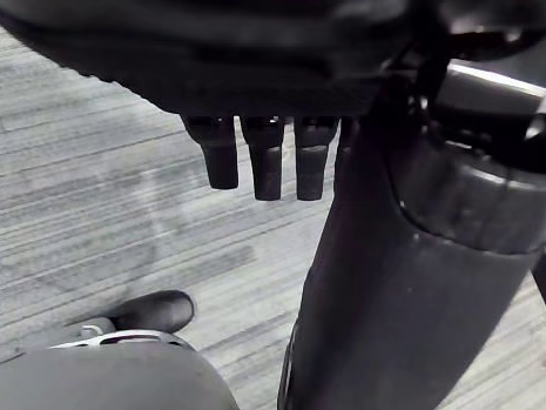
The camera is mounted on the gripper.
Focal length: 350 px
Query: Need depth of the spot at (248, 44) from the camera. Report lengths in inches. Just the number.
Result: 2.1
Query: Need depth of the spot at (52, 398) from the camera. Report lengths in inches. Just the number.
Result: 5.0
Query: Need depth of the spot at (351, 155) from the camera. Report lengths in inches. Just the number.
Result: 2.6
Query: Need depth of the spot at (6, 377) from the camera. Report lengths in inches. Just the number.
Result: 5.5
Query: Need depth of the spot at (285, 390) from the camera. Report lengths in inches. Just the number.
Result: 3.4
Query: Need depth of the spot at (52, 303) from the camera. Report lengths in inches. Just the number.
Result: 21.0
